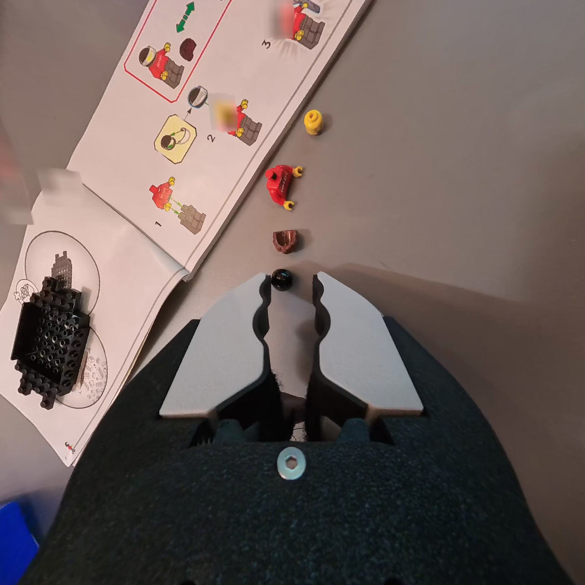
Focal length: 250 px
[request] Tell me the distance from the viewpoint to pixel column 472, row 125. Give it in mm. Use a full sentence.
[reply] The distance from the camera to pixel column 472, row 125 is 127 mm.
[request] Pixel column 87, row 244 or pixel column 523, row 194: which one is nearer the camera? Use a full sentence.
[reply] Between pixel column 523, row 194 and pixel column 87, row 244, the nearer to the camera turns out to be pixel column 523, row 194.
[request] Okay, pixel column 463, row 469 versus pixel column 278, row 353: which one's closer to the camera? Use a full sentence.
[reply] For pixel column 463, row 469 versus pixel column 278, row 353, closer to the camera is pixel column 463, row 469.
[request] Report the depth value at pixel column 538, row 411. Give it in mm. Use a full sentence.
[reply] The camera is separated from pixel column 538, row 411 by 126 mm.
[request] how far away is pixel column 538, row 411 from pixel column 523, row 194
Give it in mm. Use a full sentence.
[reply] In the real scene, pixel column 523, row 194 and pixel column 538, row 411 are separated by 111 mm, point to point.
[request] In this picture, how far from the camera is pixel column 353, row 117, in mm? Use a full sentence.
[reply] The camera's distance to pixel column 353, row 117 comes out to 139 mm.
